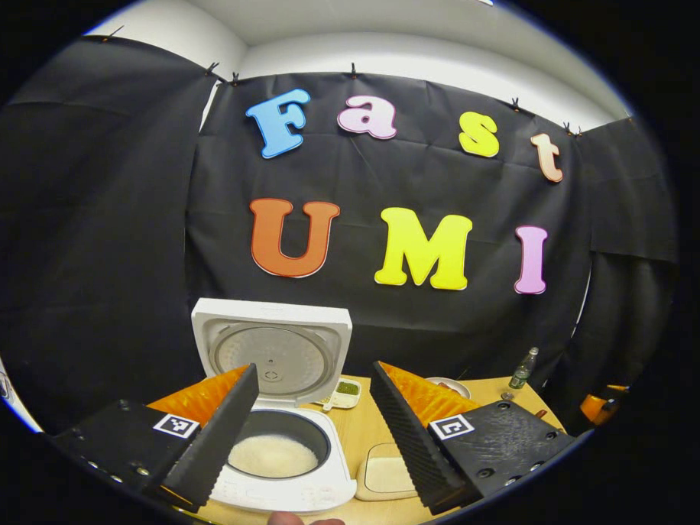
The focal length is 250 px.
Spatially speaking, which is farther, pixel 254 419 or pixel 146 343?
pixel 146 343

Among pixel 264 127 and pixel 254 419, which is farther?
pixel 264 127

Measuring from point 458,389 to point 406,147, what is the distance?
37.46 inches

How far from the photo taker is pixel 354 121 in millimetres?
753

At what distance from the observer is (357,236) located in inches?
31.98

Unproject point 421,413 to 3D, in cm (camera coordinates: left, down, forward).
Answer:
(-3.3, 7.4, 8.4)

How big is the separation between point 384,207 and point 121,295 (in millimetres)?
946

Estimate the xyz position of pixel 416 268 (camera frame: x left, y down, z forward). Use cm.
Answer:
(-22.9, 2.4, 81.0)

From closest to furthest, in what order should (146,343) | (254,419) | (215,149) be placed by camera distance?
(254,419), (146,343), (215,149)

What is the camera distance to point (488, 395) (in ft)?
1.965

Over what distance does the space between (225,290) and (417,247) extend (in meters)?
0.706

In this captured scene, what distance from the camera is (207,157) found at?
732 mm

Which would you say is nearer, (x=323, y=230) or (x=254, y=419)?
(x=254, y=419)

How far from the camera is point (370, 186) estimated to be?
0.797 m

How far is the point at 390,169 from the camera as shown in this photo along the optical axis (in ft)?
2.580

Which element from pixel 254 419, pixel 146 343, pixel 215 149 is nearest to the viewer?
pixel 254 419

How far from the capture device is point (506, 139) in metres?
0.724

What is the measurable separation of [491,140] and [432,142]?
0.878 feet

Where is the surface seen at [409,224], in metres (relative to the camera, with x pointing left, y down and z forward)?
(-0.206, -0.146, 0.803)

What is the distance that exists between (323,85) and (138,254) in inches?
39.33

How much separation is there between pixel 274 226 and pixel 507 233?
856 millimetres

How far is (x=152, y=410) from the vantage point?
53 mm

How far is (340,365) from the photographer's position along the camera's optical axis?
0.351 meters
